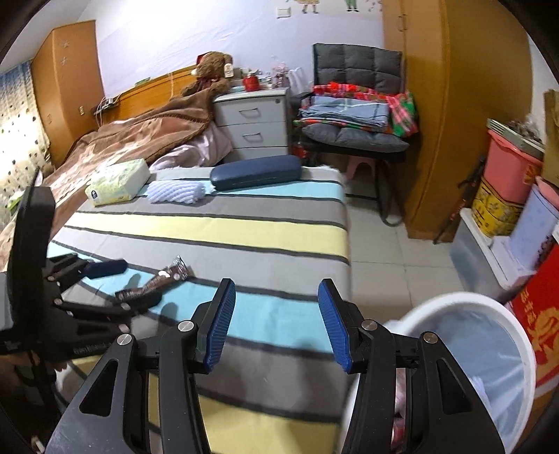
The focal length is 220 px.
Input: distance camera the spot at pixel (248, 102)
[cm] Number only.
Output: 89.4
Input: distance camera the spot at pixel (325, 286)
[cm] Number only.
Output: 10.7
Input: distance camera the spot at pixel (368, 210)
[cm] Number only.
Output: 102.8
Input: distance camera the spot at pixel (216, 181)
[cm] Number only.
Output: 31.3
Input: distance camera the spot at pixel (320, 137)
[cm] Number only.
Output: 71.3
